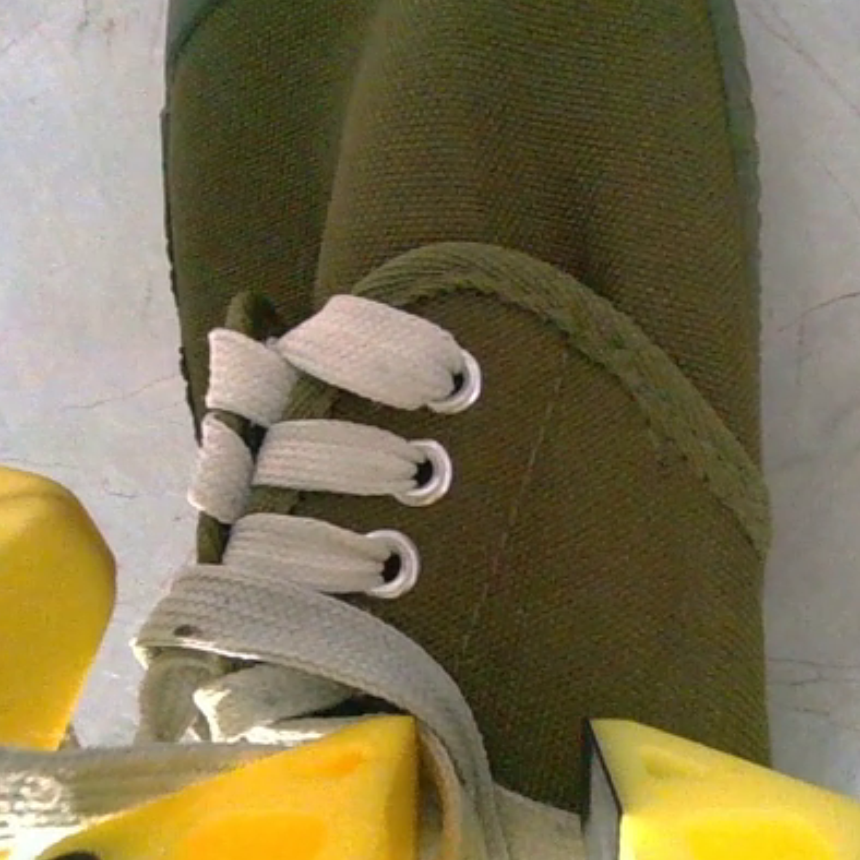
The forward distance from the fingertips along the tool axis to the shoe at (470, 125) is 0.048 metres.
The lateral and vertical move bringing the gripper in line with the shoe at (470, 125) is 0.004 metres to the left and 0.060 metres up.
